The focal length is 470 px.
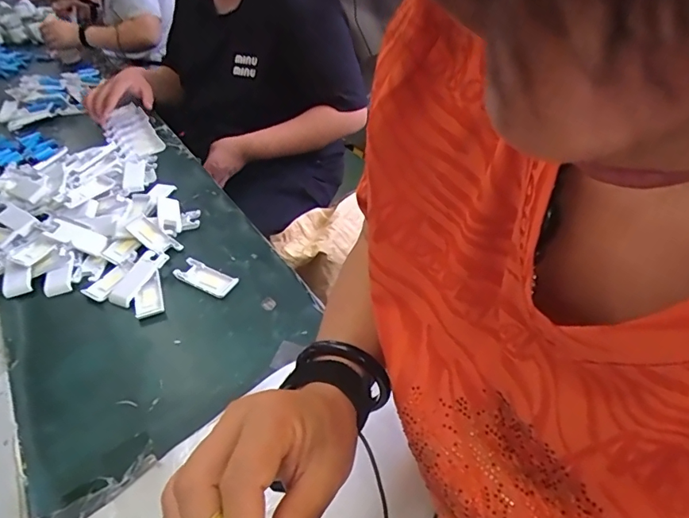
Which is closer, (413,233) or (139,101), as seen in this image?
(413,233)

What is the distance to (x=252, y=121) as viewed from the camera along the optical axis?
1.169 metres

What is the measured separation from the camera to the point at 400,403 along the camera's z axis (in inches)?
10.71

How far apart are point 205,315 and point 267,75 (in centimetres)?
72.4

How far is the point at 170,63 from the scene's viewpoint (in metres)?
1.296

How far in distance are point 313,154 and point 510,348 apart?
105.6cm

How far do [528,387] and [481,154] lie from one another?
118mm

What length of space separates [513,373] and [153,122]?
3.760ft

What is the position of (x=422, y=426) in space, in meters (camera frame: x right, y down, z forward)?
(0.044, 0.094, 0.266)

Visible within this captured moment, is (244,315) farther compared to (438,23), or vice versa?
(244,315)

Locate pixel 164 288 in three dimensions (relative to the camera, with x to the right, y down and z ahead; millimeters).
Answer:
(-280, 46, 730)

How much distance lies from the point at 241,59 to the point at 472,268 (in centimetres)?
104.9

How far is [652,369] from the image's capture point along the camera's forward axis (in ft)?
0.564

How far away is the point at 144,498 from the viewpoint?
48.7 cm

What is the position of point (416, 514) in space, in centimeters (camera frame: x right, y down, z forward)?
(7.0, 24.8, 46.1)

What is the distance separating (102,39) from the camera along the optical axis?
1542mm

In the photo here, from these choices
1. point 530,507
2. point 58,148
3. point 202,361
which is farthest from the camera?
point 58,148

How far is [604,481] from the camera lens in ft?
0.683

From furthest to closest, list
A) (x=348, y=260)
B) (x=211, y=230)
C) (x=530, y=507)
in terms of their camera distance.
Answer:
(x=211, y=230), (x=348, y=260), (x=530, y=507)

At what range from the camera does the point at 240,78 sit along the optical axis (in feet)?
3.735

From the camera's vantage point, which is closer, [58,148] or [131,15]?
[58,148]

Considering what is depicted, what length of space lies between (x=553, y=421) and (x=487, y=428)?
0.048 meters

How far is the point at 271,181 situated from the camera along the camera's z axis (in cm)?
118.1
